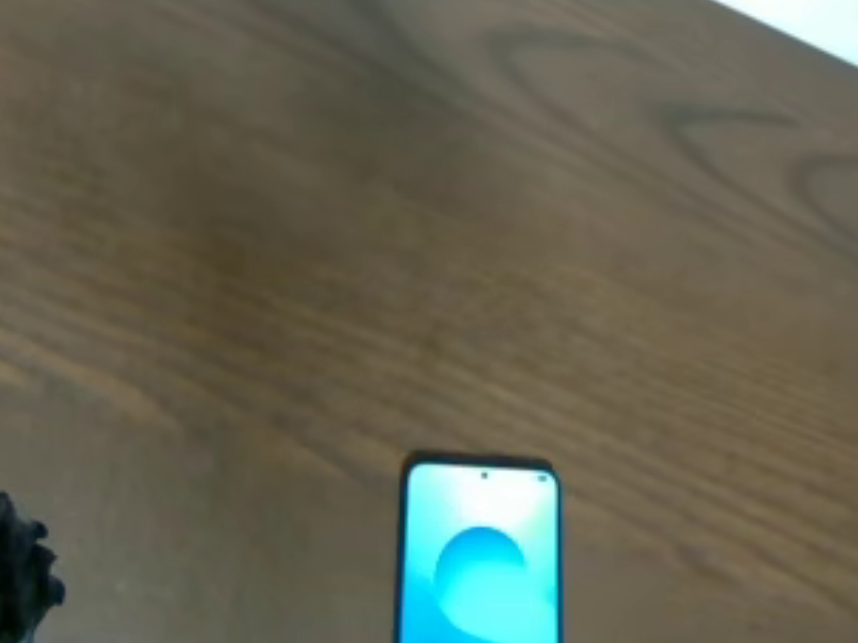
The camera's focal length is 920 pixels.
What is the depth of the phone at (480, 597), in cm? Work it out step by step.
Physical size ≈ 7.3 cm
Opposite edges: (397, 597), (559, 597)
Size in pixels = 559 − 397 = 162 px
Depth = focal length × physical size / size in pixels = 920 × 7.3 / 162 = 41.5 cm
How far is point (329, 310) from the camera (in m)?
0.429
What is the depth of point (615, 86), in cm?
53.9
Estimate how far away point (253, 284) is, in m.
0.421
